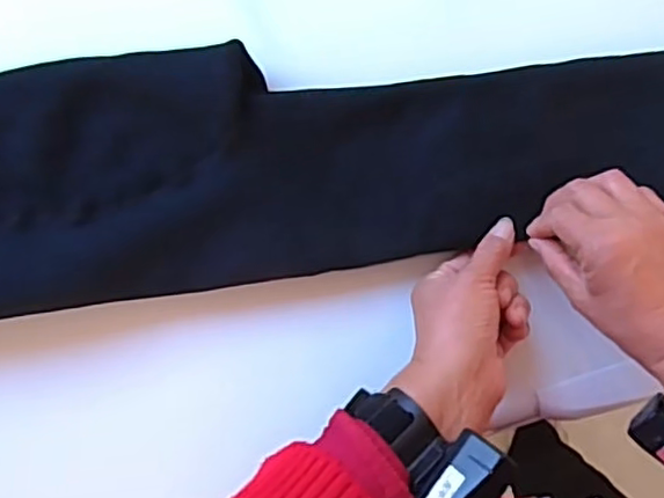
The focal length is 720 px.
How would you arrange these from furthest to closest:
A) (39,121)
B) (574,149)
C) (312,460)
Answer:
1. (39,121)
2. (574,149)
3. (312,460)

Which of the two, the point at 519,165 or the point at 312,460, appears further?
the point at 519,165

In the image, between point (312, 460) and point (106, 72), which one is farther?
point (106, 72)

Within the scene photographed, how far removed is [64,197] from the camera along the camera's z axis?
554 mm

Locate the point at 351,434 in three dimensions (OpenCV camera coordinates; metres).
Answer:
(0.013, 0.101, 0.417)

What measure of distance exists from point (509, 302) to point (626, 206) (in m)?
0.101

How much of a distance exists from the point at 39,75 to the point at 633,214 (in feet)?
1.412

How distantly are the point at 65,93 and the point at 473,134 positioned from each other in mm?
301

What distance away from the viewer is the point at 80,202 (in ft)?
1.806

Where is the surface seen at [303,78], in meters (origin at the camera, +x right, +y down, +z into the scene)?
(-0.054, -0.341, 1.409)

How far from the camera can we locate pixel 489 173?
20.19 inches

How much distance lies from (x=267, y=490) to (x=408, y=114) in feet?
0.877

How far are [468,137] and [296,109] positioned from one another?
0.129 meters

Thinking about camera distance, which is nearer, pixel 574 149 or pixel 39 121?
pixel 574 149

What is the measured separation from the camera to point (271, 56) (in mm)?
1386

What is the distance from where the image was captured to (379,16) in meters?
1.389

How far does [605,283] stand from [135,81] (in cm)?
35.9

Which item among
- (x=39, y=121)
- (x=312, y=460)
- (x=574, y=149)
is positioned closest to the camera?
(x=312, y=460)

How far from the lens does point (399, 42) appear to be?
1.423 metres

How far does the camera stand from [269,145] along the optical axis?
1.733 feet

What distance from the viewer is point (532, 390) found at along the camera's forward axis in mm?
525

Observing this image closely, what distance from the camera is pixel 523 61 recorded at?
1221 mm

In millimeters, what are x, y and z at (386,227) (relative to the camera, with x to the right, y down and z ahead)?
(41, -17, 522)
